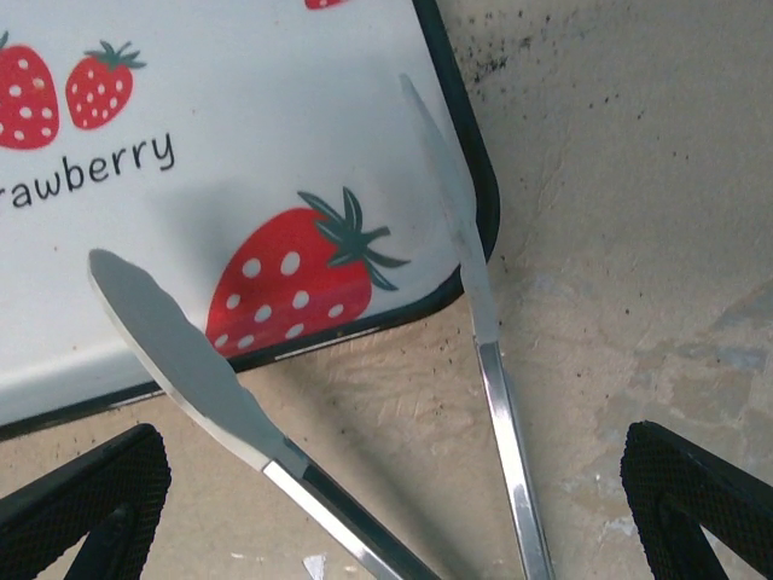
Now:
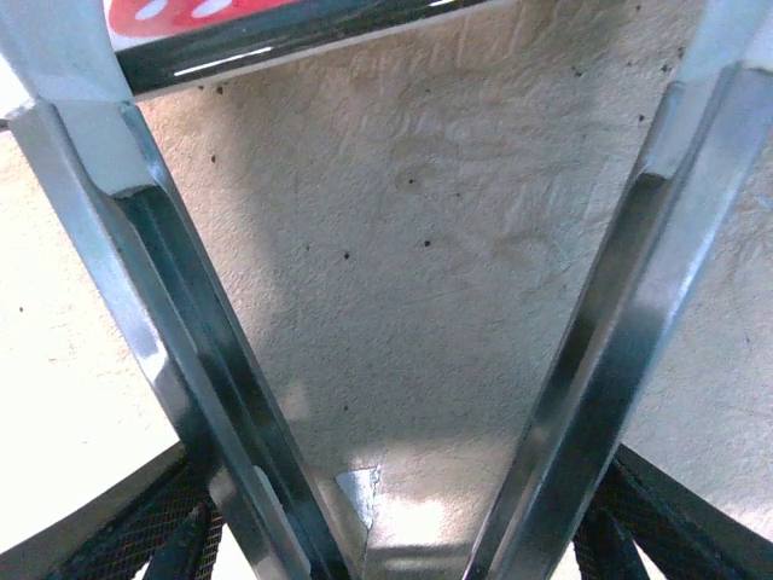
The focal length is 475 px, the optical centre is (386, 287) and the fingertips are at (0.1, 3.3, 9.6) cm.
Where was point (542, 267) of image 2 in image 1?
[397, 441]
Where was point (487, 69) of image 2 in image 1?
[364, 352]
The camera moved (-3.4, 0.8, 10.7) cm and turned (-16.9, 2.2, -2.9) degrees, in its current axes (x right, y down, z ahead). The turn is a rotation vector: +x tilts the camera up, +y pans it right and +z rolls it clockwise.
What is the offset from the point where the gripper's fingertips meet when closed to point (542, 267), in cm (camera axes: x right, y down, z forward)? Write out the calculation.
Match in image 1: (397, 441)
Lens distortion: small
With the camera's turn undone = (397, 441) rotated by (16.9, -2.2, 2.9) degrees = (375, 296)
Disparity in x = 375 - 542 = -167 px
Pixels from centre = 375 - 386 = -11 px
Depth = (focal length * move right - pixels from centre * move ahead) / disparity = (475 * (-3.4) - (-11) * 10.7) / (-167) = (-1615 - (-117.7)) / (-167) = -1497.3 / (-167) = 9.0 cm
Right of the camera = (x - centre x) * depth / focal length = (542 - 386) * 9.0 / 475 = 3.0 cm
Down from the camera = (y - centre y) * depth / focal length = (267 - 287) * 9.0 / 475 = -0.4 cm
Offset = (right, down, depth) - fingertips = (3.0, -0.4, 9.0) - (0.1, 3.3, 9.6) = (2.9, -3.7, -0.6) cm
Would closing now pinch that exact spot? no
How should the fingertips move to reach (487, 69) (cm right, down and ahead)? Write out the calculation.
Match in image 1: (364, 352)
Lens distortion: small
With the camera's turn undone = (364, 352) rotated by (16.9, -2.2, 2.9) degrees = (346, 209)
Disparity in x = 346 - 487 = -141 px
Pixels from centre = 346 - 386 = -40 px
Depth = (focal length * move right - pixels from centre * move ahead) / disparity = (475 * (-3.4) - (-40) * 10.7) / (-141) = (-1615 - (-428)) / (-141) = -1187 / (-141) = 8.4 cm
Right of the camera = (x - centre x) * depth / focal length = (487 - 386) * 8.4 / 475 = 1.8 cm
Down from the camera = (y - centre y) * depth / focal length = (69 - 287) * 8.4 / 475 = -3.9 cm
Offset = (right, down, depth) - fingertips = (1.8, -3.9, 8.4) - (0.1, 3.3, 9.6) = (1.7, -7.2, -1.2) cm
Would closing now pinch that exact spot? no
